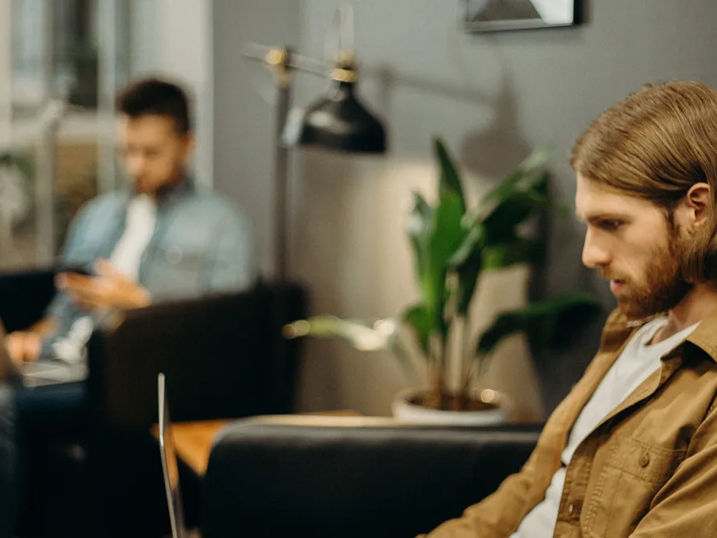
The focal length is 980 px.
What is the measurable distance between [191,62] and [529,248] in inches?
79.2

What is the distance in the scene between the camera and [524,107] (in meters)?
2.13

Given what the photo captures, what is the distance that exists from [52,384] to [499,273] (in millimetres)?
1217

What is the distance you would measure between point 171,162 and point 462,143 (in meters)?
1.06

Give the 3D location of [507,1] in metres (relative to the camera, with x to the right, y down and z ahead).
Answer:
(0.33, -0.58, 2.13)

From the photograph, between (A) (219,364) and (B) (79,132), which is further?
(B) (79,132)

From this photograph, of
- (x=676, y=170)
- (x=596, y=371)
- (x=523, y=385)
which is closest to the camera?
(x=676, y=170)

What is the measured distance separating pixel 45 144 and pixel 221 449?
110 inches

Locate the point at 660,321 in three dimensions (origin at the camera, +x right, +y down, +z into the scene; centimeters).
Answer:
(45, 8, 147)

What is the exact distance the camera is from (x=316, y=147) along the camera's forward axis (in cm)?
237

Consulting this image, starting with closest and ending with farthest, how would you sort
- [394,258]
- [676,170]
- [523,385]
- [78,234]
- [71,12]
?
[676,170] → [523,385] → [394,258] → [78,234] → [71,12]

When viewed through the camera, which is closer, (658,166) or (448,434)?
(658,166)

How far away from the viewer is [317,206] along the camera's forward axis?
10.1ft

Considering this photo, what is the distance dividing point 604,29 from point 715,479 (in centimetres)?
107

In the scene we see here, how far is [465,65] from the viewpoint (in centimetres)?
233

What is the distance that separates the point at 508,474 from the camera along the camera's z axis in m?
1.65

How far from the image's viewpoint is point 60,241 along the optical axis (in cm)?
425

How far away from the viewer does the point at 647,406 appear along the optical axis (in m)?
1.29

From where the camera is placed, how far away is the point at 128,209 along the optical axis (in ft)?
10.5

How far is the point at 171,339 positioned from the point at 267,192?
835 millimetres

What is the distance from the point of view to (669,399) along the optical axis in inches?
49.6

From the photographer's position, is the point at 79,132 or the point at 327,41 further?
the point at 79,132

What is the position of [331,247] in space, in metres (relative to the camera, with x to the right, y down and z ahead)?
(-0.08, -0.07, 3.01)
